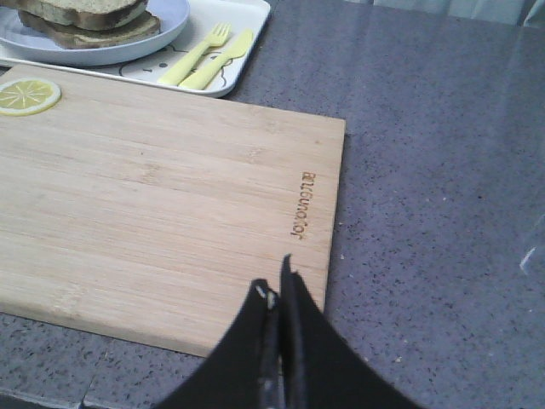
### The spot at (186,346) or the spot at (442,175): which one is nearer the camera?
spot at (186,346)

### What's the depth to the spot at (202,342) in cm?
23.0

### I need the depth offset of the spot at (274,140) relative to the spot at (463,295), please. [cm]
7.9

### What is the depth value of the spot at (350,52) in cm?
53.7

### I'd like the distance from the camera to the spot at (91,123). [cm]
35.9

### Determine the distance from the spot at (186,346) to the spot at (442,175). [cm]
26.2

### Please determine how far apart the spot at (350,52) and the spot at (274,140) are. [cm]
24.1

